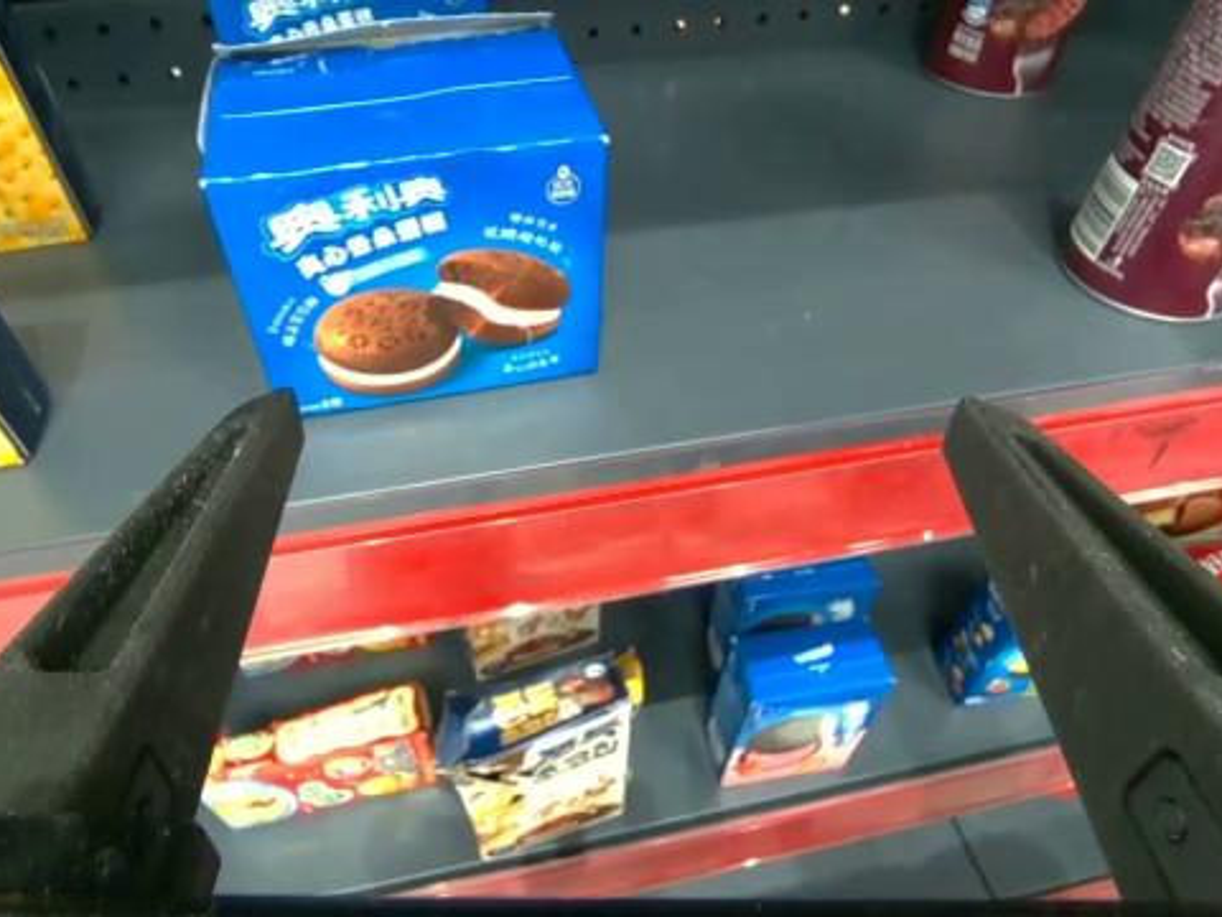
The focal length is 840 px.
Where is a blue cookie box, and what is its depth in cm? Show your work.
Pixel: (408, 154)
Edges: (222, 239), (605, 205)
Size in pixels = √((605 - 222)² + (239 - 205)²) = 385 px
Physical size ≈ 10.8 cm
Depth = focal length × physical size / size in pixels = 840 × 10.8 / 385 = 23.6 cm
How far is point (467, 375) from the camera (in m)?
0.282
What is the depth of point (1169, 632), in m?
0.080
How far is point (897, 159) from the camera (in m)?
0.392
